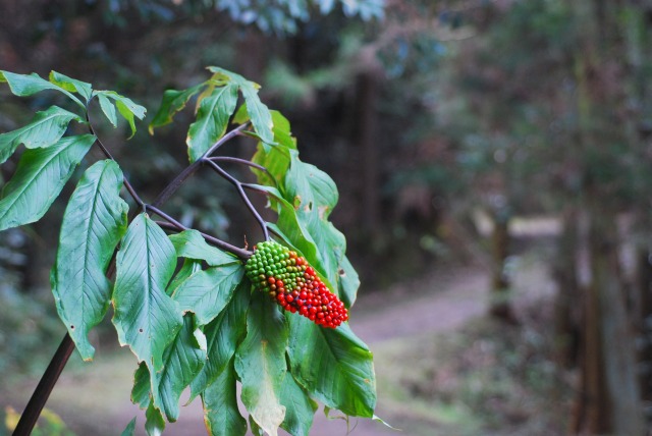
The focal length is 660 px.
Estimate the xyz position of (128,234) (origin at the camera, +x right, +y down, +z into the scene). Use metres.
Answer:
(-0.45, 0.04, 1.48)

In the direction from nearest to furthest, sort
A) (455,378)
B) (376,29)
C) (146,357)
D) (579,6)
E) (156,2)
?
(146,357) → (156,2) → (376,29) → (579,6) → (455,378)

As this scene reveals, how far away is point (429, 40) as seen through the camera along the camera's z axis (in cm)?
526

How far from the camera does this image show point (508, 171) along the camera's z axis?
8555 millimetres

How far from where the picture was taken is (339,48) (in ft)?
41.3

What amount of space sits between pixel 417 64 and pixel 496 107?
5.82 meters

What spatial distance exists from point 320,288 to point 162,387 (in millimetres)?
417

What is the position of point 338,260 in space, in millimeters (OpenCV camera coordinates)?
(37, 124, 1927)

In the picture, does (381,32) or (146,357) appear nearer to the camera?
(146,357)

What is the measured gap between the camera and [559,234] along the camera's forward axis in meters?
8.37

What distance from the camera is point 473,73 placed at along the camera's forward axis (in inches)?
458

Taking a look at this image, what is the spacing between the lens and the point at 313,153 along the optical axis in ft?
49.4

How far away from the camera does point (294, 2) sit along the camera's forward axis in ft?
12.5

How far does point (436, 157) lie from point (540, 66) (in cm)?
459

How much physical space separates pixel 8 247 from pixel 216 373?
5.18m

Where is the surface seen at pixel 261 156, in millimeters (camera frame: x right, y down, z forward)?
(-210, -200, 2131)

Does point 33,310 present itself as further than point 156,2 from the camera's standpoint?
Yes

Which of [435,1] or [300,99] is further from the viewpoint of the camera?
[300,99]

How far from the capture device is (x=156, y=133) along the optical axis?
1048 cm

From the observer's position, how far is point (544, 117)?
28.4ft

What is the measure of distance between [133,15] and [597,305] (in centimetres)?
657

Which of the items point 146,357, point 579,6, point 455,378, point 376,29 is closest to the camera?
point 146,357

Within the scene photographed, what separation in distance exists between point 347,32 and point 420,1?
1442mm
